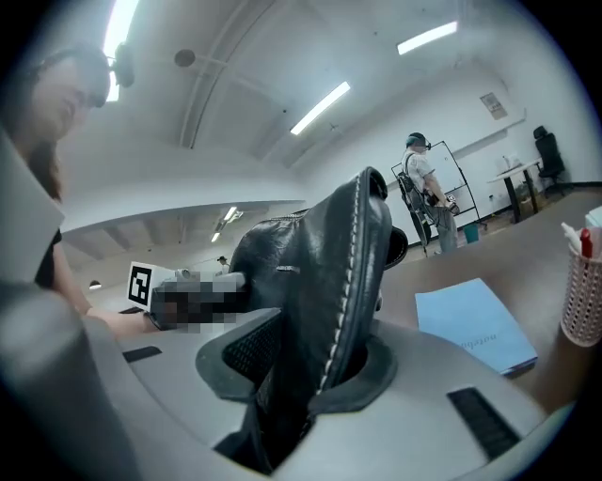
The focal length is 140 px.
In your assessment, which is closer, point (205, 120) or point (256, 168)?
point (205, 120)

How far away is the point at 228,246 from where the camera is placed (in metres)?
6.815

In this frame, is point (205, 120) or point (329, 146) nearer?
point (205, 120)

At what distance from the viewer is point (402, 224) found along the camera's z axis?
2743 mm

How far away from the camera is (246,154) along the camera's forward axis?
9.436 ft

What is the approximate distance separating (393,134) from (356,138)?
2.848 ft

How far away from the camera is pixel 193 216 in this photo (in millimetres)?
4495

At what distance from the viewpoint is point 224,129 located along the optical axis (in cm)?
209.0

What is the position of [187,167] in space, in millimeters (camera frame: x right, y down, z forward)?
(-1953, -1213, 1926)

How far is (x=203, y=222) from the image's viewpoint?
17.107ft

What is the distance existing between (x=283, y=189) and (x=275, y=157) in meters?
0.892

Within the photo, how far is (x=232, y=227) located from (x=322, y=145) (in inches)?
215.20

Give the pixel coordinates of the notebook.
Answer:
[469,324]

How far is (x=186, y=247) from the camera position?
18.879ft

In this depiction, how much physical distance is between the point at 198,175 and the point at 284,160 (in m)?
2.247

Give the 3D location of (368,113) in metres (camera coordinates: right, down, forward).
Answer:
(1.552, -2.867, 2.456)

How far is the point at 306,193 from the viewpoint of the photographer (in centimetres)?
398.4

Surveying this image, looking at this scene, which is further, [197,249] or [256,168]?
[197,249]
